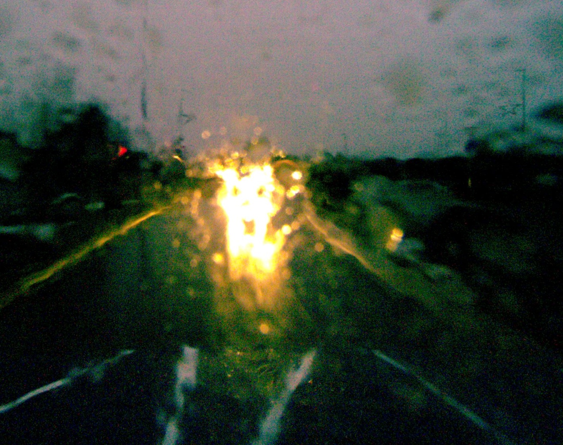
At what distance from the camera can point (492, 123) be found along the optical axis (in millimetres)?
22783

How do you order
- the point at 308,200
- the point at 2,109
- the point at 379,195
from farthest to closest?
the point at 379,195, the point at 308,200, the point at 2,109

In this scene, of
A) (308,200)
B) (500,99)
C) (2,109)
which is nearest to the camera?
(2,109)

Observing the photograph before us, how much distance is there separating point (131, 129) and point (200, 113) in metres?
5.97

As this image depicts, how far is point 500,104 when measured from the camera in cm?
2236

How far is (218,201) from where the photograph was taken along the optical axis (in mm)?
15626

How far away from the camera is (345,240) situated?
8078 millimetres

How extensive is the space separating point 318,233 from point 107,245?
4863mm

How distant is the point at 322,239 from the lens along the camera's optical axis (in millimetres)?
8586

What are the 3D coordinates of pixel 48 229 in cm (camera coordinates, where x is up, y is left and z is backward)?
(-27, 578, -810)

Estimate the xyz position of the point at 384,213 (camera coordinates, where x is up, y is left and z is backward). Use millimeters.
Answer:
(362, -3239, -13294)

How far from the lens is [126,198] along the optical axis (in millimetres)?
14679

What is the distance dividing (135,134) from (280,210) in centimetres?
2056

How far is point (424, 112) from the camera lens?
2369 cm

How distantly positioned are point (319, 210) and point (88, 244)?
7.85m

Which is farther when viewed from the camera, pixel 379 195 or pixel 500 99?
pixel 379 195

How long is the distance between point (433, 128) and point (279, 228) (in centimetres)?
1742

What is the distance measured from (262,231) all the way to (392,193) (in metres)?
31.4

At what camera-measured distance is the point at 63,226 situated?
8.55m

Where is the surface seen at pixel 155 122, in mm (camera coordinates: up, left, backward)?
(7641, 9713, -26117)

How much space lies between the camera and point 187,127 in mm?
27054

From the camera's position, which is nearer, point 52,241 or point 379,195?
point 52,241

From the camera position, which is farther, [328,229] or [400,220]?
[400,220]
